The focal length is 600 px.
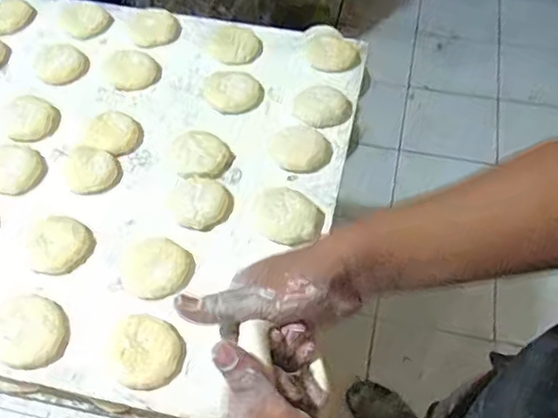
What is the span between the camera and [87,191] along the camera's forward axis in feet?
2.37

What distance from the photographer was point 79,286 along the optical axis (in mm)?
646

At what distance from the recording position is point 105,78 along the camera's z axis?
838 millimetres

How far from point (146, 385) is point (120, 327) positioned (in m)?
0.07

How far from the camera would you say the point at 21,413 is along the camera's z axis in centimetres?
64.8

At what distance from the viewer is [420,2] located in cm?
251.5

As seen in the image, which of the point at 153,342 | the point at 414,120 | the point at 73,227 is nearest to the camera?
the point at 153,342

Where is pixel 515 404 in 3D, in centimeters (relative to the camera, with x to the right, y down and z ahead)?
(15.5, 12.8, 39.9)

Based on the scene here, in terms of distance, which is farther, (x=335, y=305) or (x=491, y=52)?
(x=491, y=52)

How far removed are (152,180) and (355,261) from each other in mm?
375

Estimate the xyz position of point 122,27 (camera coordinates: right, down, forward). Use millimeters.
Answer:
(-235, -272, 902)

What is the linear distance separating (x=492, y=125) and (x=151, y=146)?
1.78 m

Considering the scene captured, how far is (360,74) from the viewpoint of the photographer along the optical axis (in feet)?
2.83

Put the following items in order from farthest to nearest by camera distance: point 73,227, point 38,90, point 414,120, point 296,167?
point 414,120 → point 38,90 → point 296,167 → point 73,227

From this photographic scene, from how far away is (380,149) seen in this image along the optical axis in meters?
2.04

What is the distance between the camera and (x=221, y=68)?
0.85 meters

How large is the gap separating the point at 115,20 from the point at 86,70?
0.12 metres

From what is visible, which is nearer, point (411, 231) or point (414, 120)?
point (411, 231)

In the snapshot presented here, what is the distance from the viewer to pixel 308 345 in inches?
16.71

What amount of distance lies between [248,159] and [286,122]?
7.3 centimetres

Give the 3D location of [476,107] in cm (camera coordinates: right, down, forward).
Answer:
(72.2, -37.3, 223.8)

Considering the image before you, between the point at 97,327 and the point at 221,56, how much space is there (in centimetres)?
43.4

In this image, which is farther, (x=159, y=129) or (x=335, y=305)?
(x=159, y=129)
